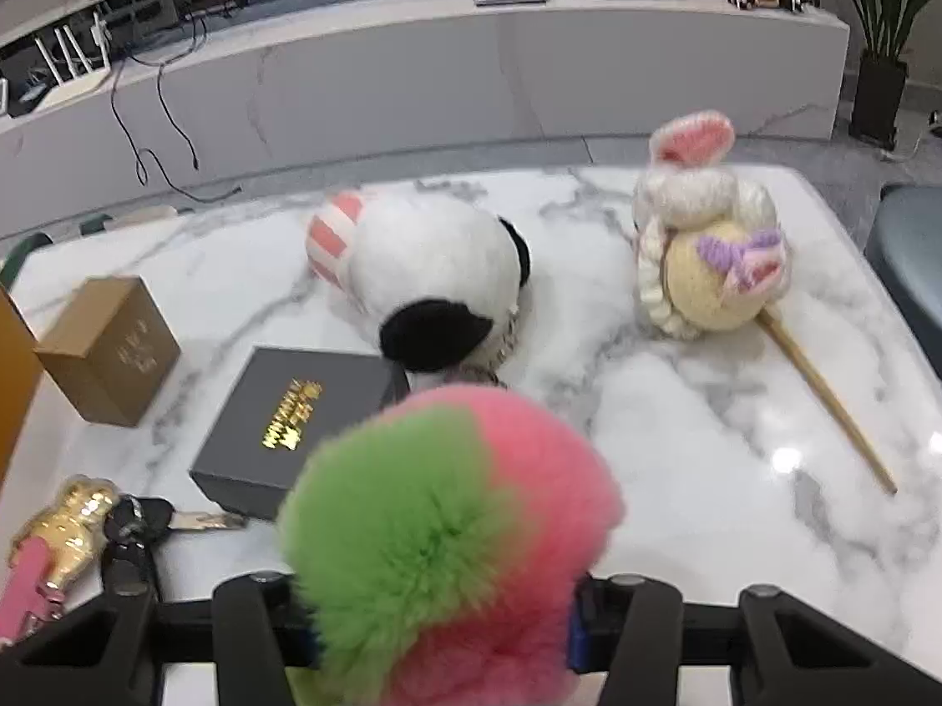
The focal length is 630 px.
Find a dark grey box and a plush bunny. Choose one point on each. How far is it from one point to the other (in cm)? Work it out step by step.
Dark grey box: at (296, 441), depth ≈ 24.5 cm
Plush bunny: at (706, 256), depth ≈ 25.1 cm
Gap across the image ≈ 18.9 cm
Depth gap = 25.1 - 24.5 = 0.6 cm
Total distance = √(gap across the image² + depth gap²) = √(18.9² + 0.6²) = 18.9 cm
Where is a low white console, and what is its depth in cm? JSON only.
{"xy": [375, 64], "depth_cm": 113.3}
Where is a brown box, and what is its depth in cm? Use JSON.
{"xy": [113, 349], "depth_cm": 28.4}
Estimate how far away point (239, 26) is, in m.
1.24
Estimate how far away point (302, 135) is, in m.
1.25
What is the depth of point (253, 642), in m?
0.08
